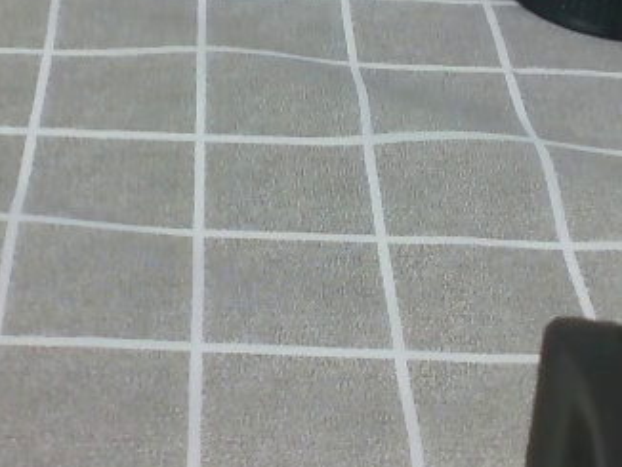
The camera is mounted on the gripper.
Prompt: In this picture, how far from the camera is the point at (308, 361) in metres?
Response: 0.270 m

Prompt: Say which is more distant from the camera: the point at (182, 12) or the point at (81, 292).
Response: the point at (182, 12)

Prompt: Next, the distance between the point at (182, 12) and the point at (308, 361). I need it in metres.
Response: 0.152 m

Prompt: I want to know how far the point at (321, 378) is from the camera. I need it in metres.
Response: 0.266 m

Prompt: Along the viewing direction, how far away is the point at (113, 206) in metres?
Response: 0.305 m

